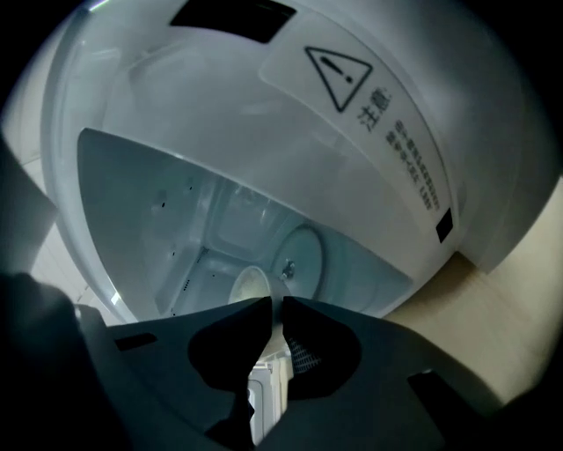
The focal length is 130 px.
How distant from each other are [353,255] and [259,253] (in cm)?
28.6

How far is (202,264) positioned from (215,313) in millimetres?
297

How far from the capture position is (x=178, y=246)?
204mm

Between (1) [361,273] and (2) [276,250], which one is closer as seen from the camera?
(1) [361,273]

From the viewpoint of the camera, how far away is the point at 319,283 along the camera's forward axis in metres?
0.162

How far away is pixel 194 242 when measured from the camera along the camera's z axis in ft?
0.921

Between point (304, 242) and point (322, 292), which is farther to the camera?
point (304, 242)

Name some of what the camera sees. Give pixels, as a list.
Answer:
- warning sticker (339,66)

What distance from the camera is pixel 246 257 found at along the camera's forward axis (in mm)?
392

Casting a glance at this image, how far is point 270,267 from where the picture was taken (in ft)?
1.033

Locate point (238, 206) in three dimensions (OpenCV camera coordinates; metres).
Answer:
(-0.096, -0.062, 0.312)

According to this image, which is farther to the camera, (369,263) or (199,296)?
(199,296)

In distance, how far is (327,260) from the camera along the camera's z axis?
0.165 meters

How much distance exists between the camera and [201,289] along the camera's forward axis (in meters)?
0.272

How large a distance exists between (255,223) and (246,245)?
0.078m

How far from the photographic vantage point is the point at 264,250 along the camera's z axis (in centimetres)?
37.2

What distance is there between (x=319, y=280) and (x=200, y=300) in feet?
0.836

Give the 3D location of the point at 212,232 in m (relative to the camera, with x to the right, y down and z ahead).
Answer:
(-0.179, 0.000, 0.339)
